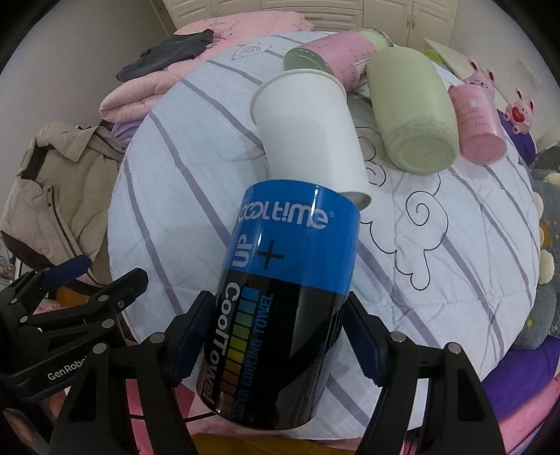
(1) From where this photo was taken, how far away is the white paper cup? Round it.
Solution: 10 centimeters.
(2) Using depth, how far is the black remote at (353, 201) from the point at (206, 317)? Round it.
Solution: I don't see a black remote.
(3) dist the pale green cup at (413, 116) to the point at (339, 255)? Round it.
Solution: 11 centimeters.
